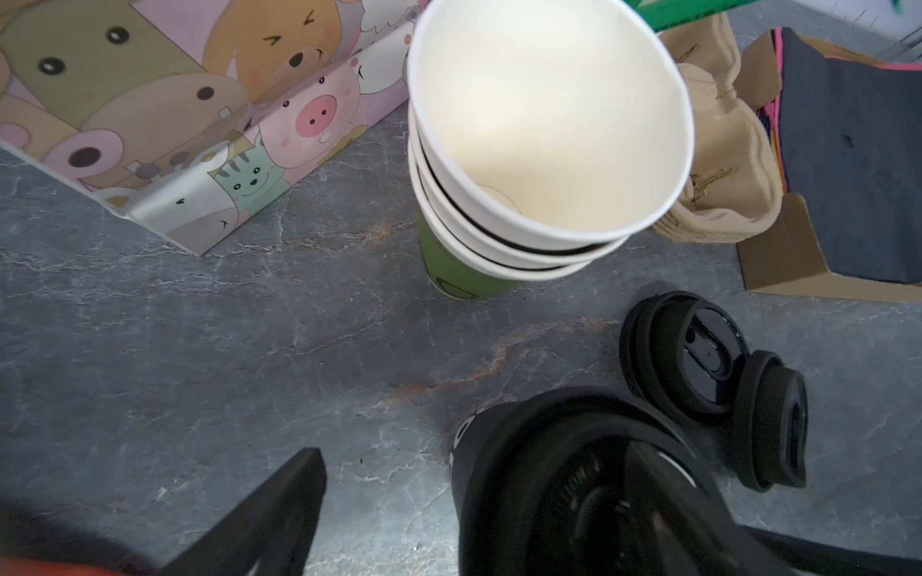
the cup @ (574, 479) left/right of gripper:
right
